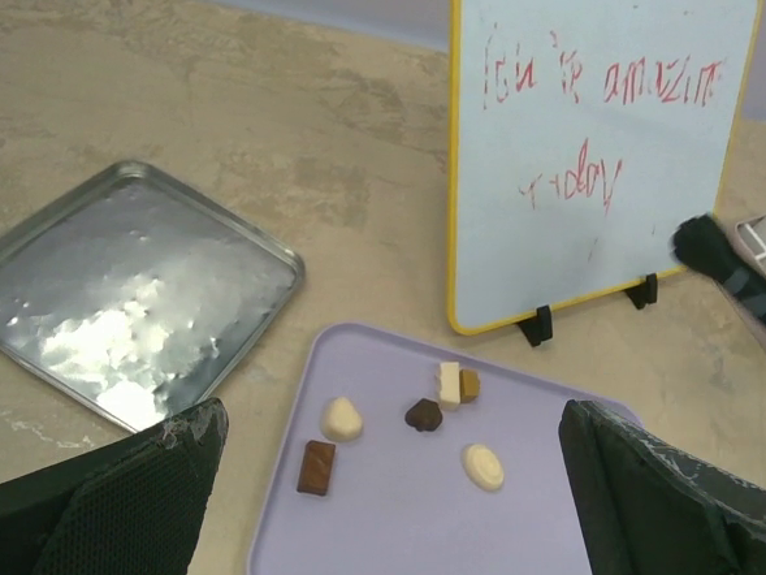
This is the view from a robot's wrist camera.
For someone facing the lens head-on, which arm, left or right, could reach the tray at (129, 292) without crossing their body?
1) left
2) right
2
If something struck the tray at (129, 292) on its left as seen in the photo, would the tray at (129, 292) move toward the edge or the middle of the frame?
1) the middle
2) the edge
1
